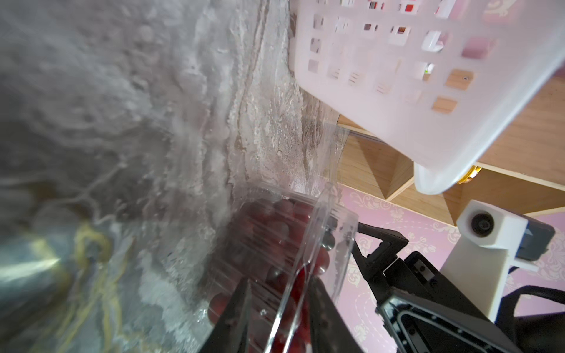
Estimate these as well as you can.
Pixel x=208, y=116 appears at a camera distance of 8.7 centimetres.
The distance between the lens and pixel x=322, y=67 is 11.7 centimetres.
Of pixel x=488, y=309 and pixel x=237, y=68, the camera is closer to pixel x=237, y=68.
